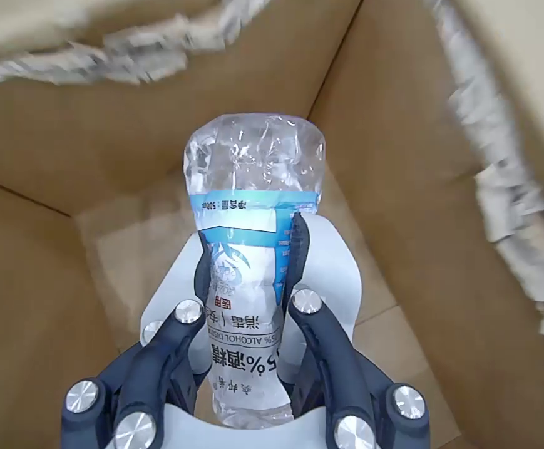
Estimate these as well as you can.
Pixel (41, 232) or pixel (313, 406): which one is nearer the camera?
Pixel (313, 406).

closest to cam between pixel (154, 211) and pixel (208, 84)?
Pixel (208, 84).

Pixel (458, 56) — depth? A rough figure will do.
About 119 millimeters.

